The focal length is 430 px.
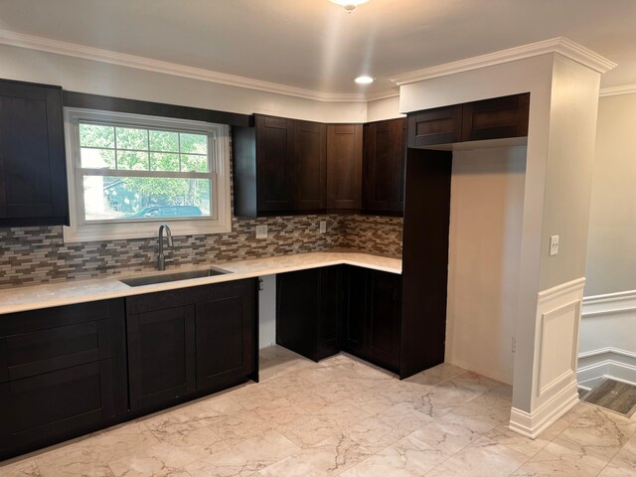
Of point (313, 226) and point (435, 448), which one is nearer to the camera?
point (435, 448)

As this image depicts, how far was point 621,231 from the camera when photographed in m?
3.65

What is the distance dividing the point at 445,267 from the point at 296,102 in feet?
6.31

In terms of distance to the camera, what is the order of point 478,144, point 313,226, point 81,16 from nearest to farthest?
point 81,16 < point 478,144 < point 313,226

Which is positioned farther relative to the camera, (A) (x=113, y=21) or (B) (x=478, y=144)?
(B) (x=478, y=144)

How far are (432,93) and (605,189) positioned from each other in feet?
6.09

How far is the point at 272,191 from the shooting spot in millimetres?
3555

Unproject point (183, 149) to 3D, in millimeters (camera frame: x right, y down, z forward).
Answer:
(-1085, -717, 3475)

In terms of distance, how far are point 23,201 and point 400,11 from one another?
2.30 m

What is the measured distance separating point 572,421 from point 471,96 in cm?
224

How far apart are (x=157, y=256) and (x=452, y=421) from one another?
240 cm

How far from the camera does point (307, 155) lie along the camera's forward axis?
3.77 meters

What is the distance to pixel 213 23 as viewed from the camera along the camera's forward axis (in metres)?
2.24

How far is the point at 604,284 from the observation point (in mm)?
3791

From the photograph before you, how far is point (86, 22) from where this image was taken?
2252 millimetres

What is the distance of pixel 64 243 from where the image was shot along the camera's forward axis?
9.45 ft

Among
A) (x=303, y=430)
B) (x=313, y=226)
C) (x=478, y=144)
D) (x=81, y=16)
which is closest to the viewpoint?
(x=81, y=16)

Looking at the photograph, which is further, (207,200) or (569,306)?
(207,200)

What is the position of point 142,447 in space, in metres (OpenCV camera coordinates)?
(-1.01, 1.20, 2.48)

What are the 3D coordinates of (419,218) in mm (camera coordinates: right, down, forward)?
(807, -161, 3416)

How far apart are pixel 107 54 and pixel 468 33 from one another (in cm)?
220

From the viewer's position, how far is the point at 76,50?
264 cm

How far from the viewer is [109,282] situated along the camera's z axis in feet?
9.34
